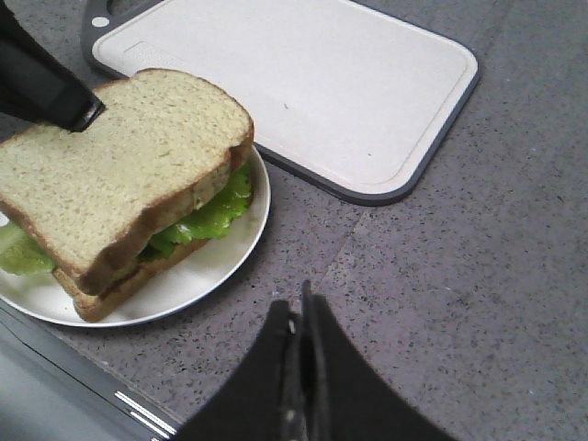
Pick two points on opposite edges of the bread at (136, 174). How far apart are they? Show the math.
Actual size ≈ 14.2 cm
Endpoints: (31, 234), (247, 112)
Apparent size = √((247 - 31)² + (234 - 112)²) = 248 px
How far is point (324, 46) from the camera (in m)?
0.44
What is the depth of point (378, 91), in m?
0.40
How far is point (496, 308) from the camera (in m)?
0.29
